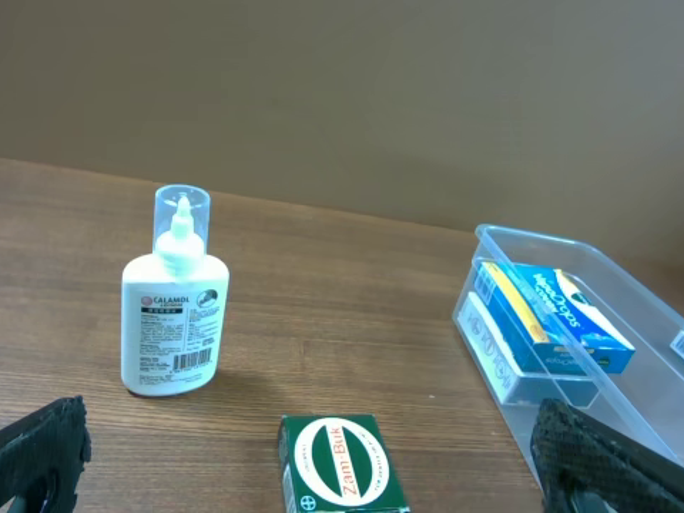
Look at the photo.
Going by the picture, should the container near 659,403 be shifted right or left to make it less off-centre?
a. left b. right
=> a. left
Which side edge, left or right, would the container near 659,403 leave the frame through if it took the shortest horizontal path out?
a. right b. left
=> a. right
